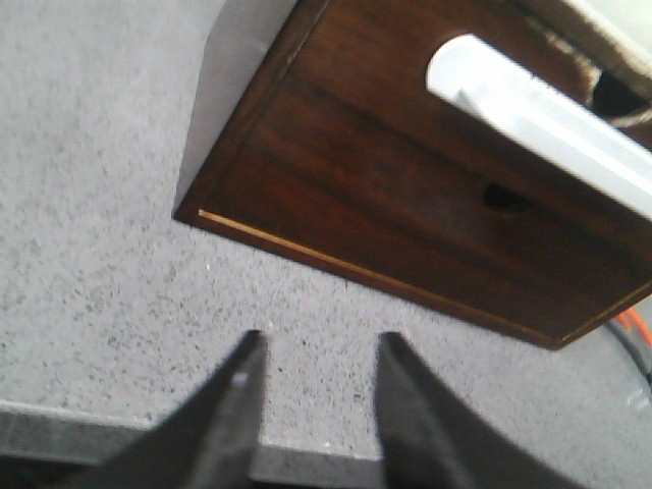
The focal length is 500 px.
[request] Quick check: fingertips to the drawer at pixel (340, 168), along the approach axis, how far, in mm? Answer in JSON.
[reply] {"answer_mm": 181}
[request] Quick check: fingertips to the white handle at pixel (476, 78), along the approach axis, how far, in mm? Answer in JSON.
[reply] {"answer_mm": 160}
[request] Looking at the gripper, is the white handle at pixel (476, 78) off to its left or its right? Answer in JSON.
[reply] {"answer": "right"}
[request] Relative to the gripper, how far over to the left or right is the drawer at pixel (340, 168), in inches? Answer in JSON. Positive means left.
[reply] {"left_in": -0.4}
